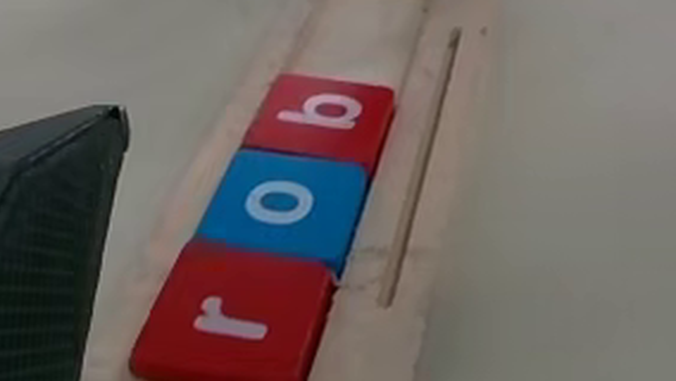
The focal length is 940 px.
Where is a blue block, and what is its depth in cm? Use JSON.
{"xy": [286, 205], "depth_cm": 20.6}
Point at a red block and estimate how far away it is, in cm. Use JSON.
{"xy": [232, 329], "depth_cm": 17.5}
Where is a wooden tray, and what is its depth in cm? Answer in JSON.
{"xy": [412, 34], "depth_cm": 28.3}
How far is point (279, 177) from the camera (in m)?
0.213
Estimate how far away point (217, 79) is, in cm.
27.3
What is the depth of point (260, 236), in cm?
19.7
